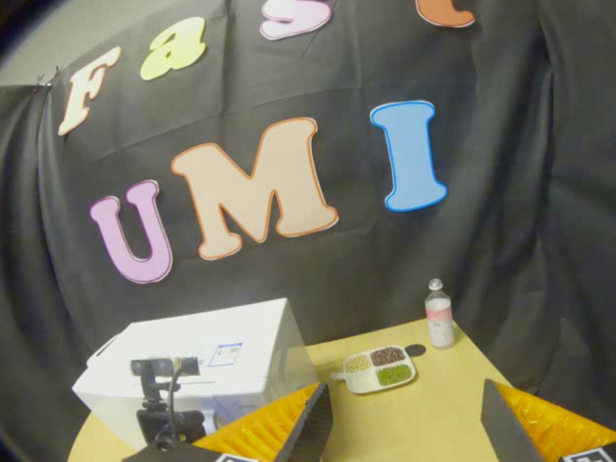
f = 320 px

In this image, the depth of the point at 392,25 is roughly 64 centimetres.
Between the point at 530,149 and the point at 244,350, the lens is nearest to the point at 244,350.
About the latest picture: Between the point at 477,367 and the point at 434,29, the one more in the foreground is the point at 477,367.
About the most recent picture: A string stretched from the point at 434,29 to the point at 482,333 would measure 106 centimetres.
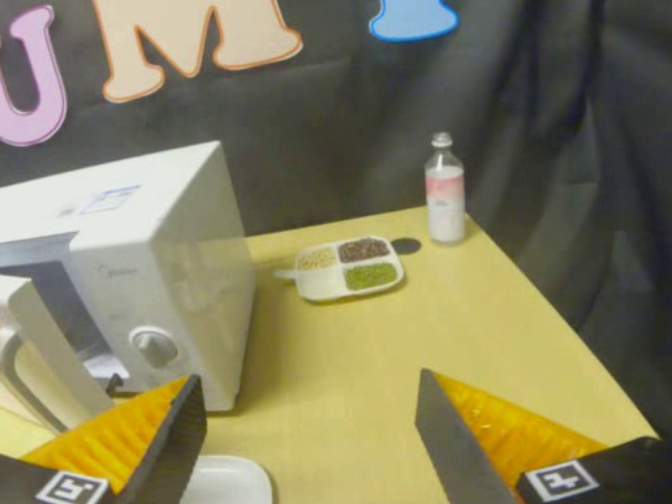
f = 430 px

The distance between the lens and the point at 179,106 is 65 centimetres.
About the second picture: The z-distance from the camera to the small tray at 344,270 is 64 centimetres.
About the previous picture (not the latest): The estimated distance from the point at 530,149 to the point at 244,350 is 86 centimetres.
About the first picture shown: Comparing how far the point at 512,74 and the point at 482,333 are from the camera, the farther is the point at 482,333.
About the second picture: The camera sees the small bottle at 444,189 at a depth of 61 centimetres.
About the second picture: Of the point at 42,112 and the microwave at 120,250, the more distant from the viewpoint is the point at 42,112.
